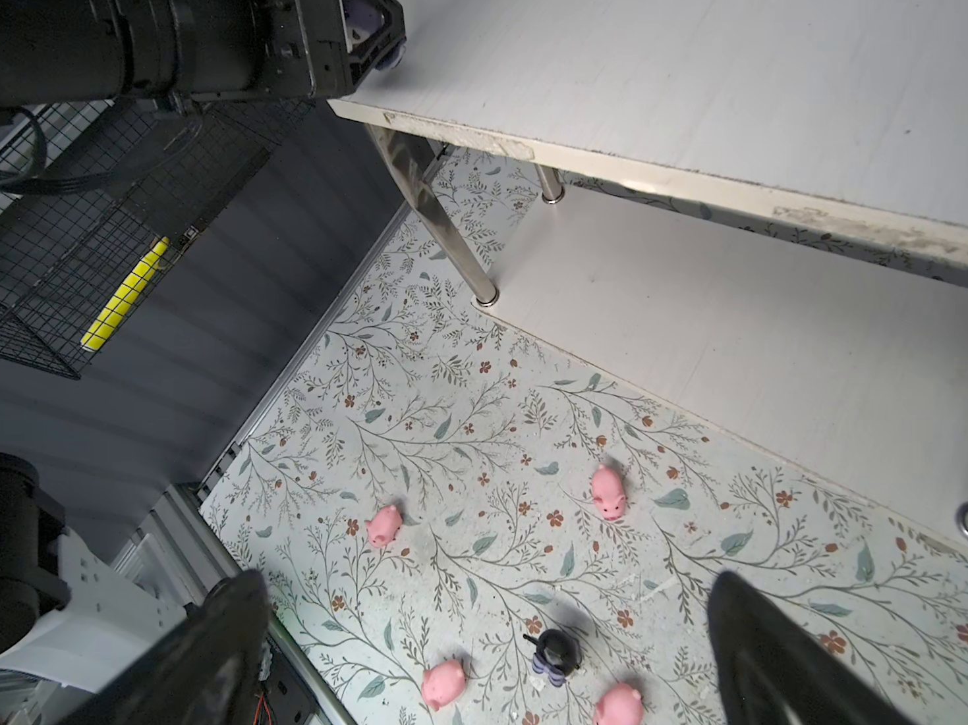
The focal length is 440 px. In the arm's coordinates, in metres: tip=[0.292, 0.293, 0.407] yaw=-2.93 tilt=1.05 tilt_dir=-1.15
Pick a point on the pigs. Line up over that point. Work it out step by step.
Pigs: pixel (607, 492)
Spot straight below the gripper: (627, 618)
Offset right in the image ≈ 0.000 m
Offset up in the image ≈ 0.102 m
Image right, in the arm's axes = (cos(yaw), sin(yaw)) = (cos(-2.93), sin(-2.93)) = (-0.978, -0.210)
Image up, in the arm's axes = (-sin(yaw), cos(yaw)) = (0.210, -0.978)
Move = offset right × image right + offset up × image up = 0.000 × (-0.978, -0.210) + 0.102 × (0.210, -0.978) = (0.021, -0.100) m
Goal = tip + move = (0.292, 0.293) + (0.021, -0.100) = (0.313, 0.193) m
Length of the move = √(0.021² + (-0.100)²) = 0.102 m
Already lined up (within 0.02 m)? 0.102 ≥ 0.02, so no
